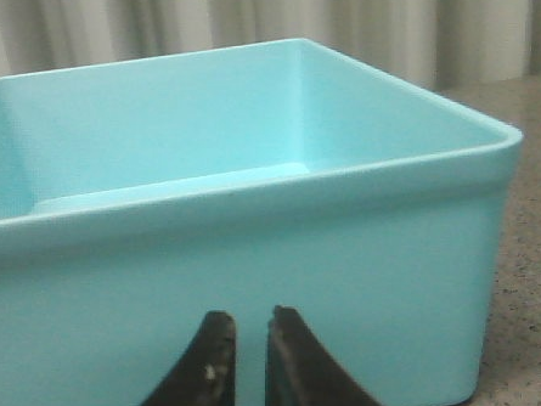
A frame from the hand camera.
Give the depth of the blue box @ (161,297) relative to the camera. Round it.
about 18 cm
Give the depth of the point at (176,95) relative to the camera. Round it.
about 46 cm
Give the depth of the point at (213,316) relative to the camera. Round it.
about 11 cm
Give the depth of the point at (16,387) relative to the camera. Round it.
about 19 cm
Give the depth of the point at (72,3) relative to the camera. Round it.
about 62 cm
